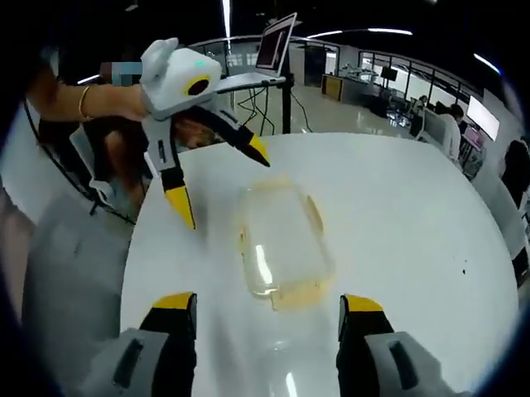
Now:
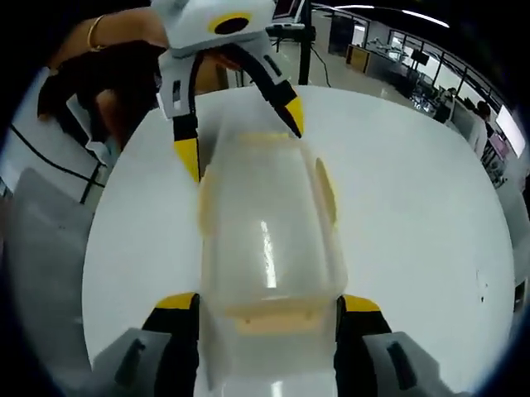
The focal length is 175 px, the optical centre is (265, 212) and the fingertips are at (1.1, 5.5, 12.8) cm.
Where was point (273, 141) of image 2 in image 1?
[273, 186]
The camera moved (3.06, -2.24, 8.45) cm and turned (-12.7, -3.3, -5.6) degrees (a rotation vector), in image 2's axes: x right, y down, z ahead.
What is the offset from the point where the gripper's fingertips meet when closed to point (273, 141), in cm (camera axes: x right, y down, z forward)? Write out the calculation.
Match in image 1: (273, 186)
Lens distortion: small
Corrected for the turn = (273, 186) rotated by (12.7, 3.3, 5.6) degrees = (289, 146)
Shift in x = 289 − 273 = 16 px
Pixels from centre = 289 − 265 = 24 px
Depth = (focal length × move right − pixels from centre × move ahead) / shift = (175 × 3.06 − 24 × 8.45) / 16 = (535.5 − 202.8) / 16 = 332.7 / 16 = 20.8 cm
Right of the camera ≈ 1.0 cm
Down from the camera ≈ -9.1 cm
From the fingertips = (right, down, depth) − fingertips = (1.0, -9.1, 20.8) − (1.1, 5.5, 12.8) = (-0.1, -14.6, 8.0) cm
Between the fingers? no
